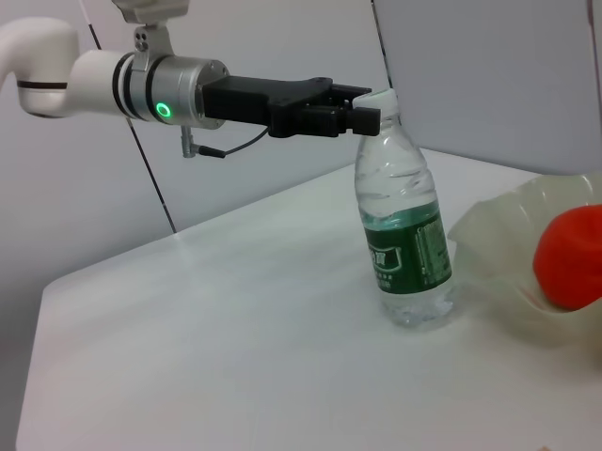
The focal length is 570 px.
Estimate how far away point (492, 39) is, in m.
0.674
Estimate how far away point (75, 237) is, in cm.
82.1
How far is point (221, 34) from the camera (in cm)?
82.7
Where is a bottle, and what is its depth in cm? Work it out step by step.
Pixel: (396, 193)
Opposite edges: (375, 93), (424, 328)
Span in the image = √((424 − 375)² + (328 − 93)²) = 240 px
Physical span ≈ 18.4 cm
Distance = focal length × physical span / span in the image = 570 × 18.4 / 240 = 43.7 cm
